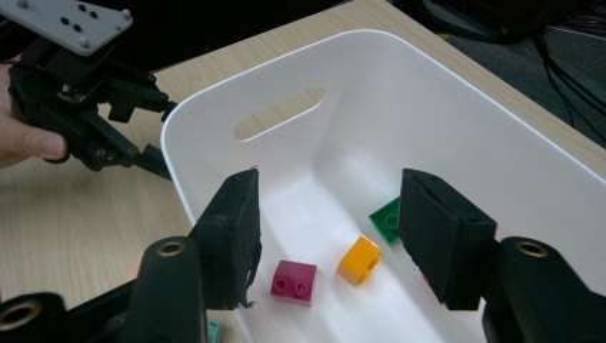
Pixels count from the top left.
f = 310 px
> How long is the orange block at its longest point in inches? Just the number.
1.6
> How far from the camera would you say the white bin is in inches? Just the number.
10.2
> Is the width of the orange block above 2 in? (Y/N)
N
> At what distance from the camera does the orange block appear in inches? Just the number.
9.8
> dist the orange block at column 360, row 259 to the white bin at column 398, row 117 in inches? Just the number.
4.7
